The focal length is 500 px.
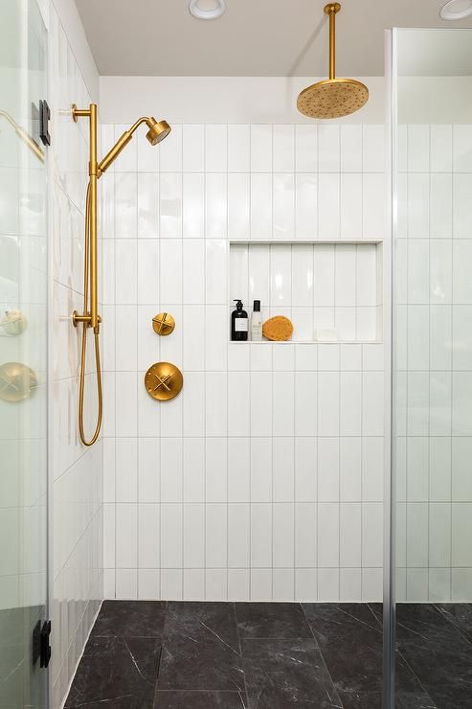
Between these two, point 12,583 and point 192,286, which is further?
point 192,286

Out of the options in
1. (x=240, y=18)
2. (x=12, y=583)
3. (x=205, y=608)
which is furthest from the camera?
(x=205, y=608)

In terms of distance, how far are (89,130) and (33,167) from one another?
0.92 metres

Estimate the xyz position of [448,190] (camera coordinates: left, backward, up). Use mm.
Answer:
(-441, -1039, 341)

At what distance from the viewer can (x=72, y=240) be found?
1.82 m

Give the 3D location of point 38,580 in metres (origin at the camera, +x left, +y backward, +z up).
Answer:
(0.50, -1.27, -0.57)

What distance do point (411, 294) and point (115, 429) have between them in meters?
1.64

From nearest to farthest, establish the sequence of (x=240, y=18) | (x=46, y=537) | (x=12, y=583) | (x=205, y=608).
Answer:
1. (x=12, y=583)
2. (x=46, y=537)
3. (x=240, y=18)
4. (x=205, y=608)

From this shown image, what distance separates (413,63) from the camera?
107 centimetres

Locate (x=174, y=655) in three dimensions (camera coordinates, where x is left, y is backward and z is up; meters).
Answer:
(0.23, -1.89, -1.13)

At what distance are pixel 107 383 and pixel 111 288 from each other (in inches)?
17.3

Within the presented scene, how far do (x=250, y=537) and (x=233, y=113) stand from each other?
1.98m

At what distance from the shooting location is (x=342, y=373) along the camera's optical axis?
2342mm

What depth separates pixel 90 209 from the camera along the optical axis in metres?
1.80

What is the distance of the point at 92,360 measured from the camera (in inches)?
83.7

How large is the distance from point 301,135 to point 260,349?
1.01 metres

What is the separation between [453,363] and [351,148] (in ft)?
5.37

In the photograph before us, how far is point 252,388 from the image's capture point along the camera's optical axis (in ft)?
7.67

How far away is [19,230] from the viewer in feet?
3.67

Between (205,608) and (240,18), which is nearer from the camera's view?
(240,18)

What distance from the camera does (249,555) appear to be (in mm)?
2342

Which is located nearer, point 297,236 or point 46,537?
point 46,537

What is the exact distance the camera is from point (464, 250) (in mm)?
1028
